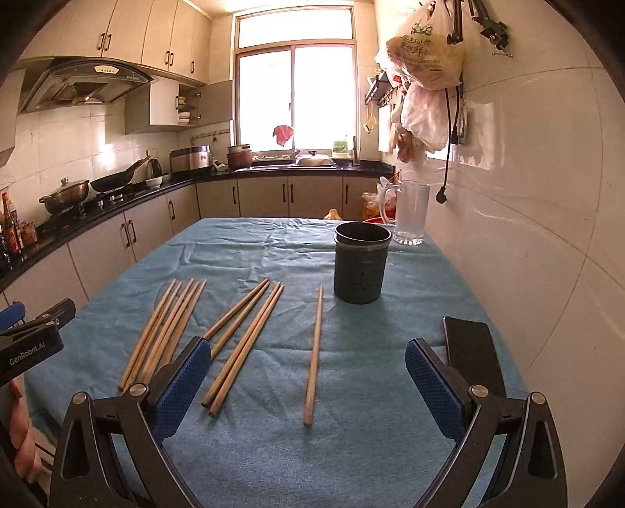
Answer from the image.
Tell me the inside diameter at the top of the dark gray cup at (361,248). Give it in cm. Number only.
7
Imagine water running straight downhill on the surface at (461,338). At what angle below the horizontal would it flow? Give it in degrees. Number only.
1
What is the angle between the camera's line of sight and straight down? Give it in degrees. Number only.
65
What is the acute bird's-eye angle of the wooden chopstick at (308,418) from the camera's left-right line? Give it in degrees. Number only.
85
